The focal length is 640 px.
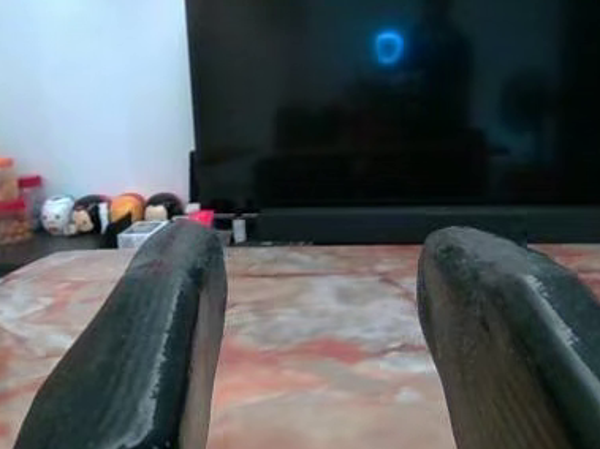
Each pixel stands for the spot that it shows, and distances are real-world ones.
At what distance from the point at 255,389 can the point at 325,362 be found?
0.071 meters

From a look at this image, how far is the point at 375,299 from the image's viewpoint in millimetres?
689

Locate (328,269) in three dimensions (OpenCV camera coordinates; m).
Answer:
(0.035, 0.061, 0.853)

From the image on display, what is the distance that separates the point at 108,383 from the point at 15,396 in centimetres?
49.3

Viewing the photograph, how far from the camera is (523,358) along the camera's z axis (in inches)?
2.69

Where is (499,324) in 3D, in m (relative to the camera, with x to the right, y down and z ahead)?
(0.022, 0.011, 0.073)

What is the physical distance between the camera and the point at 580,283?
0.256 feet

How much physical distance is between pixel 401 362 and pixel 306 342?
8.9 cm

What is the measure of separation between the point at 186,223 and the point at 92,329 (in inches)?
1.15

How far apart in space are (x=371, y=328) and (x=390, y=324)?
2.0cm

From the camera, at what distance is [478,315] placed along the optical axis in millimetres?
79

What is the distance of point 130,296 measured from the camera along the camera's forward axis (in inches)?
2.79

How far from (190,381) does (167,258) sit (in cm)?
2.1

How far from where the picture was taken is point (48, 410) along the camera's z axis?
0.192 ft

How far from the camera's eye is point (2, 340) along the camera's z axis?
1.999ft

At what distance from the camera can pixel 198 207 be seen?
5.170 ft

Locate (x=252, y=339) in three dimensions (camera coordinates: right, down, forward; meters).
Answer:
(-0.045, 0.106, 0.581)

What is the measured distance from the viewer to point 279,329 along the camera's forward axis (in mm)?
602
